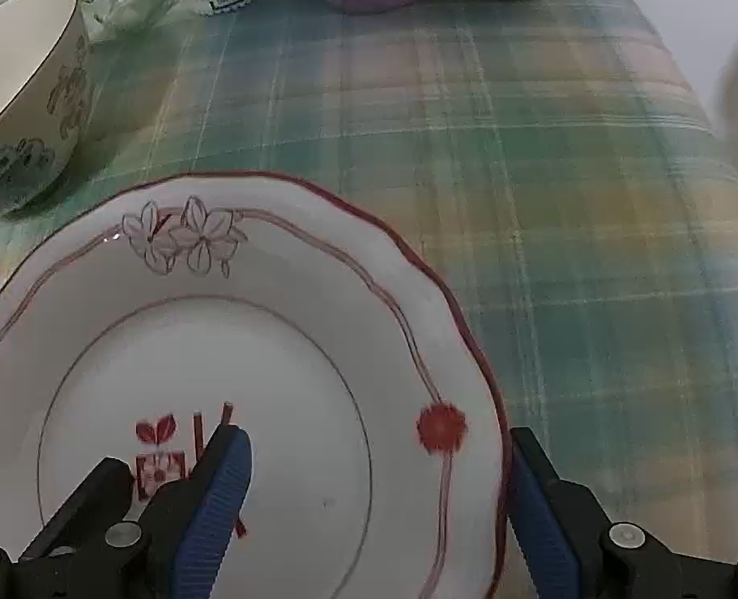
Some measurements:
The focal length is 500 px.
1. Work out how far the spot at pixel x=439, y=424 is from the camera's viewpoint. No need to be exact. Spell it out.
Eleven centimetres.
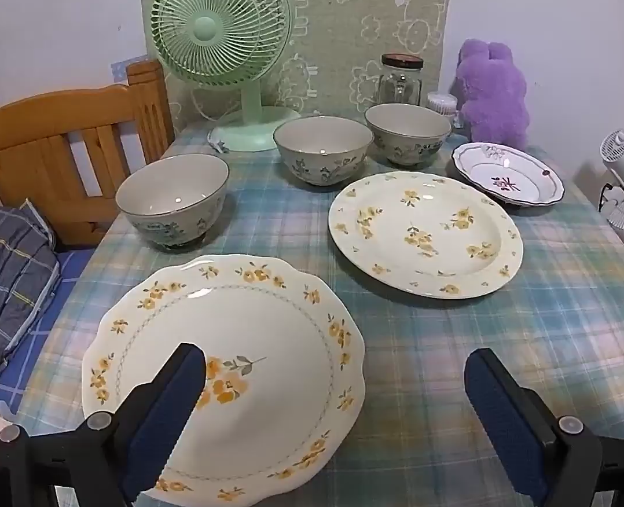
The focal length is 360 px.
2. Work out how far the spot at pixel x=582, y=140 is from the camera's viewpoint. No need to be exact. Spell it out.
Sixty-six centimetres.
